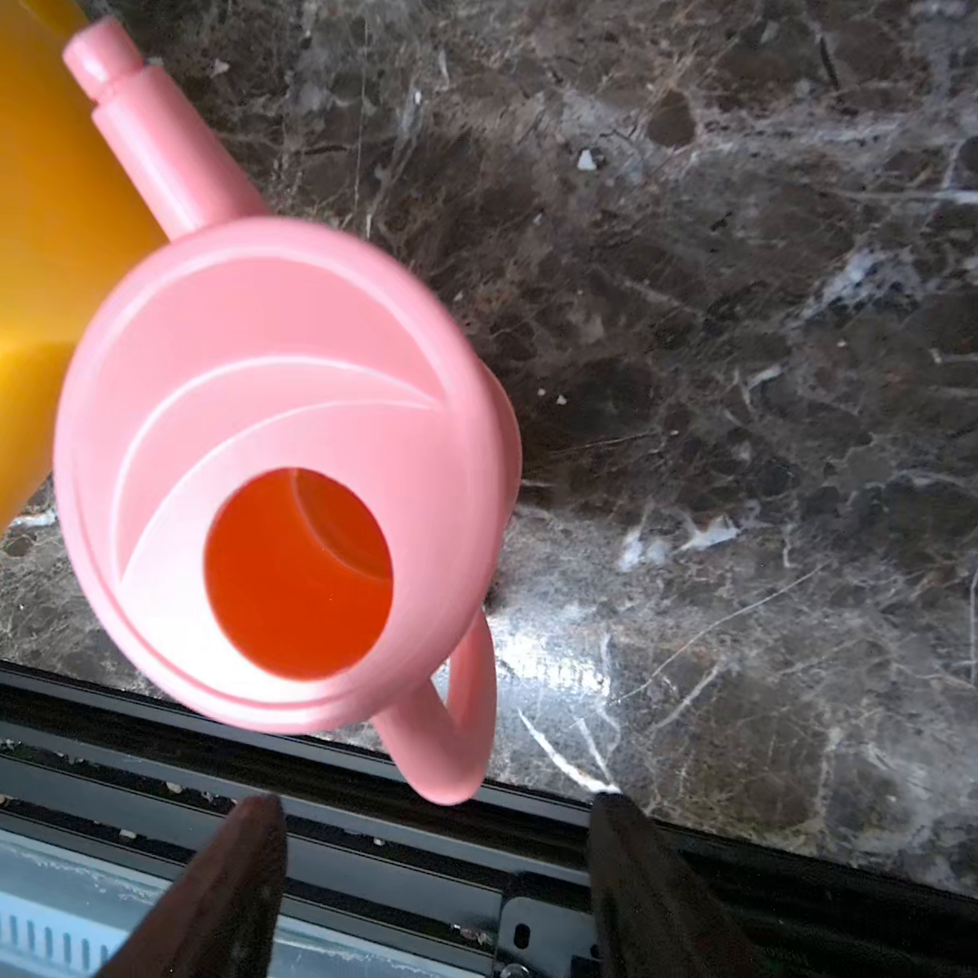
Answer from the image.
Find the left/right offset of the small pink plastic watering can relative to the tips of the gripper. In cm, please. Number only. Use signs: + is left.

2.7

In this picture, how far from the camera is the small pink plastic watering can (cm)? Number only.

10.1

up or down in the cam view to aim at the small pink plastic watering can

up

